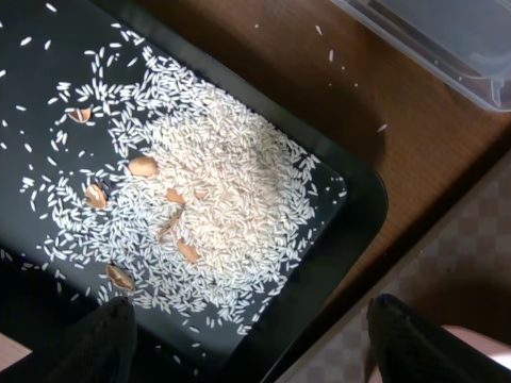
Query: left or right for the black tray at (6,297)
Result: Left
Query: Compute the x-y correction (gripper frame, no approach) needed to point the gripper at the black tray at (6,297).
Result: Left: 14.4 centimeters, down: 7.4 centimeters
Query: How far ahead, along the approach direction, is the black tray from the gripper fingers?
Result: 8.4 centimeters
